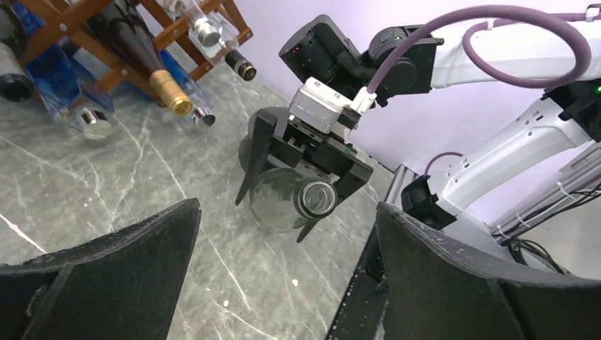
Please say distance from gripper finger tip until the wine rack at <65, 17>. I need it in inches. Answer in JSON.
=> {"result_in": 17.0}
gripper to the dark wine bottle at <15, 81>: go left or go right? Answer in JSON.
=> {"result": "left"}
